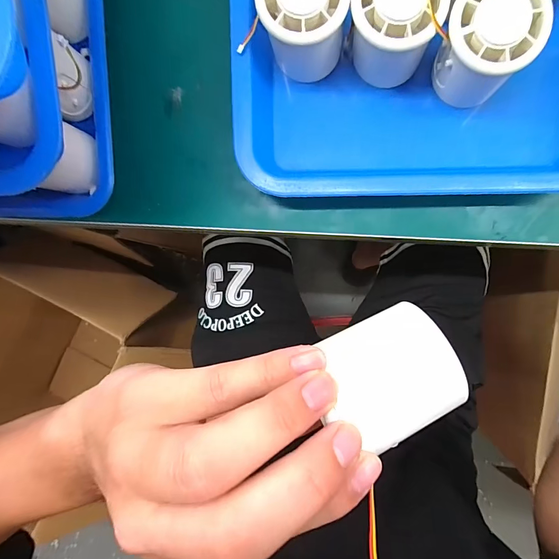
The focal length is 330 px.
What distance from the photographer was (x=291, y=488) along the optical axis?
0.094 metres

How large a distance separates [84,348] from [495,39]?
1.236 m

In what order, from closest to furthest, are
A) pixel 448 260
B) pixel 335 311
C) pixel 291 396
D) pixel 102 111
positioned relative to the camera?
pixel 291 396
pixel 102 111
pixel 448 260
pixel 335 311

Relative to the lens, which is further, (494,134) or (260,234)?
(260,234)

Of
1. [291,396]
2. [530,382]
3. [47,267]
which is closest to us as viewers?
[291,396]

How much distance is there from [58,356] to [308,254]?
0.808m

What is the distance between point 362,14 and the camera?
0.667ft

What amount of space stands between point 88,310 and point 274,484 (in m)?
0.670

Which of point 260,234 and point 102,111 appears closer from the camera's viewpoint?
point 102,111

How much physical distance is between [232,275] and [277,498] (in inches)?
16.31

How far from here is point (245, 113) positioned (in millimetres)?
246

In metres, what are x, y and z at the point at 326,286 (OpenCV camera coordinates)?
(0.152, 0.026, 1.034)

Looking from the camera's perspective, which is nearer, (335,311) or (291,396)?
(291,396)

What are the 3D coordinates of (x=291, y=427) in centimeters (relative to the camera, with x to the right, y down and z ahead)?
(0.4, 4.7, 10.4)

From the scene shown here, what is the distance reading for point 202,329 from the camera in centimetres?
49.6

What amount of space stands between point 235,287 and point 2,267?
0.528 metres

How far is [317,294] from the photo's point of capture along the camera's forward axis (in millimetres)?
1039

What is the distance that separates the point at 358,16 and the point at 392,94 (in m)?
0.067

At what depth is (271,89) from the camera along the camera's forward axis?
10.22 inches

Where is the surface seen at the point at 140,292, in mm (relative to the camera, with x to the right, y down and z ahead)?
(-294, 30, 758)

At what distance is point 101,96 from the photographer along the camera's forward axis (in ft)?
0.884

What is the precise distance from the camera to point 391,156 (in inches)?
10.53

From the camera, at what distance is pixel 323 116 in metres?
0.270
